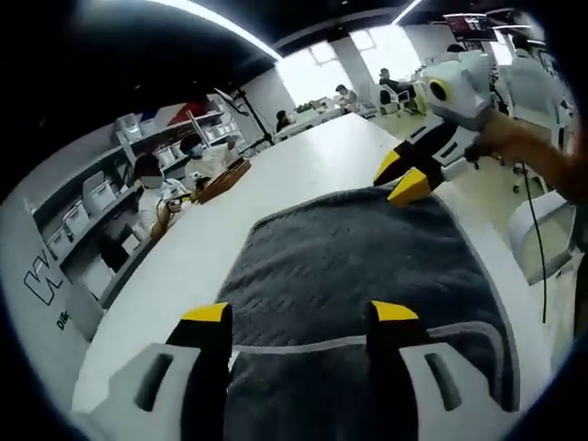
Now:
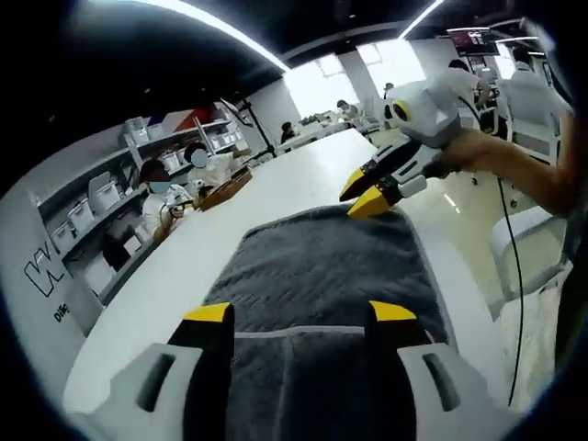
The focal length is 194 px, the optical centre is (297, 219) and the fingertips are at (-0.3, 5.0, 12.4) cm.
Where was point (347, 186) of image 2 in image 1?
[382, 169]
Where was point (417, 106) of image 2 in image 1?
[457, 86]
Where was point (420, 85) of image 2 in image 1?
[457, 65]
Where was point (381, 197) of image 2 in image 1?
[425, 180]
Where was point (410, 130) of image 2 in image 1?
[447, 111]
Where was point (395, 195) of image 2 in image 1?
[437, 178]
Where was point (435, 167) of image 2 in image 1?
[473, 150]
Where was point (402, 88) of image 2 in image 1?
[440, 67]
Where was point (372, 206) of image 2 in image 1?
[413, 190]
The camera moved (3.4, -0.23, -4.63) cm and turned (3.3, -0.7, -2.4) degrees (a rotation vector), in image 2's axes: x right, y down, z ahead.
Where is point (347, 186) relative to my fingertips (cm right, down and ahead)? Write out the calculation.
Match in image 1: (382, 169)
Lens distortion: too large to triangulate
Depth by eye ≈ 25.6 cm
Right of the camera ≈ 6.8 cm
Down from the camera ≈ -4.6 cm
From the fingertips = (right, down, depth) - fingertips = (6.8, -4.6, 25.6) - (-0.3, 5.0, 12.4) = (7.1, -9.6, 13.2) cm
Between the fingers? no
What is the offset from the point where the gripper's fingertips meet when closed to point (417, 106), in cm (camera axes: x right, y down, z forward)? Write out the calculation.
Match in image 1: (457, 86)
Lens distortion: too large to triangulate
Depth by eye ≈ 14.5 cm
Right of the camera ≈ 12.3 cm
Down from the camera ≈ -11.7 cm
From the fingertips = (right, down, depth) - fingertips = (12.3, -11.7, 14.5) - (-0.3, 5.0, 12.4) = (12.6, -16.7, 2.1) cm
Between the fingers? no
